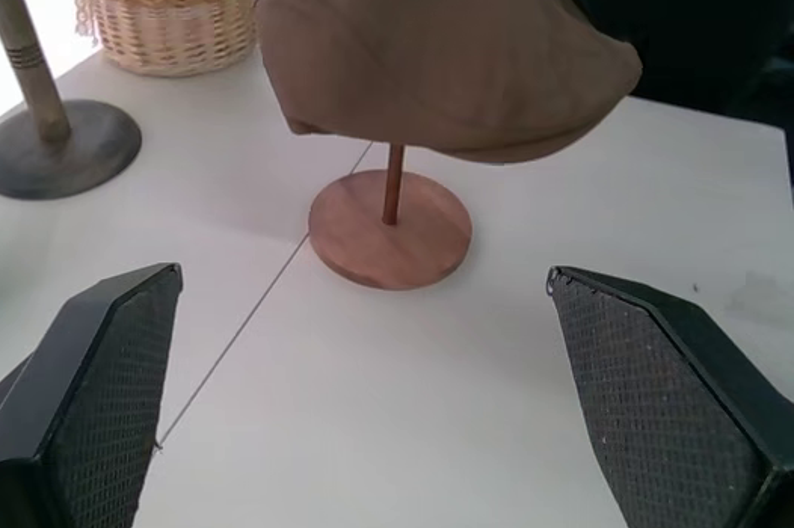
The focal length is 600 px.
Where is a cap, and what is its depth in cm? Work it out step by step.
Position in the image: (449, 24)
Opposite edges: (257, 1), (638, 61)
Apparent size = sqrt((638 - 257)^2 + (61 - 1)^2) = 386 px
Actual size ≈ 20.4 cm
Depth = focal length * actual size / apparent size = 600 * 20.4 / 386 = 31.7 cm
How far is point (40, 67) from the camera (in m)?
0.511
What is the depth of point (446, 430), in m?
0.369
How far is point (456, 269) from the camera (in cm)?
46.7
